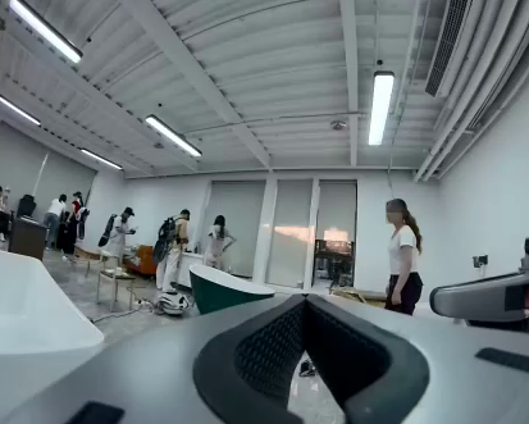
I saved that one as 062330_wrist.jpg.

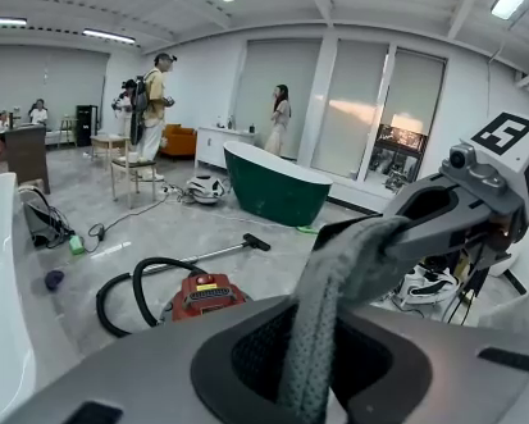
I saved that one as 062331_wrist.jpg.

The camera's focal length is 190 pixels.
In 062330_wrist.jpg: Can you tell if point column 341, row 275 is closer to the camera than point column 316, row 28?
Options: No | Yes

No

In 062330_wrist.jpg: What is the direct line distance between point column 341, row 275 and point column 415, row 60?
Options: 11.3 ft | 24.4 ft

11.3 ft

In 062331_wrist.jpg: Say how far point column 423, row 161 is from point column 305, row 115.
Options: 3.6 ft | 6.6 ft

6.6 ft

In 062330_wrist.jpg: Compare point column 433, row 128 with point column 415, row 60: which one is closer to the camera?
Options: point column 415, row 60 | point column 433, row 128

point column 415, row 60

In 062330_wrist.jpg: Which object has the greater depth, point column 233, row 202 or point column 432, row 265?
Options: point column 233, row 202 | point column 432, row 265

point column 233, row 202

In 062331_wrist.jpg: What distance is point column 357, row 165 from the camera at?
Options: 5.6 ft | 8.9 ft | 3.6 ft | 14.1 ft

8.9 ft

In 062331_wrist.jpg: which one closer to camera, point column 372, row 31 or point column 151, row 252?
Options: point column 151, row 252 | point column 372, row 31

point column 151, row 252

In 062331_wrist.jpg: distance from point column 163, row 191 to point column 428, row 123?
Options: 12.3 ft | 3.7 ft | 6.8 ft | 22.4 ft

12.3 ft

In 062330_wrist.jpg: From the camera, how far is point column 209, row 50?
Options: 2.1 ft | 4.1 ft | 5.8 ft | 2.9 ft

5.8 ft

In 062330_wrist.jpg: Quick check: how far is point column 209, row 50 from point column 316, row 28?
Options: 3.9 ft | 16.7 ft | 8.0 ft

3.9 ft

